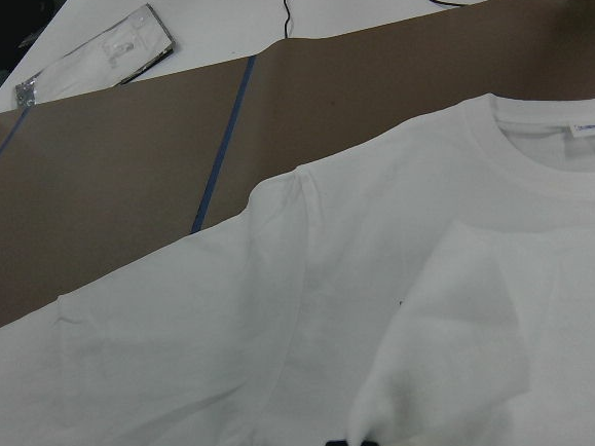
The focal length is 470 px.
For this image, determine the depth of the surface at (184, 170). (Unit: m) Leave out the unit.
0.517
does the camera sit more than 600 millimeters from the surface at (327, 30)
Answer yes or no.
yes
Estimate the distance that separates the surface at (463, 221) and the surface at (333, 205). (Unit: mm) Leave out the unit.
109
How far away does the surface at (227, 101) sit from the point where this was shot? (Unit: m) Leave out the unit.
0.561
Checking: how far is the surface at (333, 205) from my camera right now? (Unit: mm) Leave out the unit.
407
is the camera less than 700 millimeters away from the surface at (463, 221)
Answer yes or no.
yes
